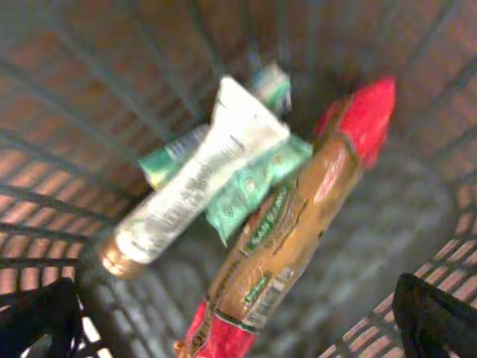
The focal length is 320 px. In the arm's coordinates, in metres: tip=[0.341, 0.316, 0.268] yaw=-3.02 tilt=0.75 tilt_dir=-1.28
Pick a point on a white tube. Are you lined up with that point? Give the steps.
White tube: pixel (247, 129)
Where the gripper would land if lowered vertically: (269, 282)
Error right in the image ≈ -0.016 m
Error up in the image ≈ 0.124 m
Image right, in the arm's axes = (cos(yaw), sin(yaw)) = (cos(-3.02), sin(-3.02)) = (-0.993, -0.121)
Image up, in the arm's axes = (-sin(yaw), cos(yaw)) = (0.121, -0.993)
Move = error right · image right + error up · image up = -0.016 · (-0.993, -0.121) + 0.124 · (0.121, -0.993) = (0.031, -0.121) m
New position = tip + move = (0.341, 0.316) + (0.031, -0.121) = (0.372, 0.195) m
Length of the move = √(0.031² + (-0.121)²) = 0.125 m
Lined up (within 0.02 m)? 0.125 ≥ 0.02, so no
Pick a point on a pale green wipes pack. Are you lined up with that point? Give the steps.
Pale green wipes pack: pixel (236, 202)
Where the gripper would land if lowered vertically: (269, 282)
Error right in the image ≈ -0.034 m
Error up in the image ≈ 0.074 m
Image right, in the arm's axes = (cos(yaw), sin(yaw)) = (cos(-3.02), sin(-3.02)) = (-0.993, -0.121)
Image up, in the arm's axes = (-sin(yaw), cos(yaw)) = (0.121, -0.993)
Move = error right · image right + error up · image up = -0.034 · (-0.993, -0.121) + 0.074 · (0.121, -0.993) = (0.043, -0.069) m
New position = tip + move = (0.341, 0.316) + (0.043, -0.069) = (0.384, 0.247) m
Length of the move = √(0.043² + (-0.069)²) = 0.081 m
Lined up (within 0.02 m)? 0.081 ≥ 0.02, so no
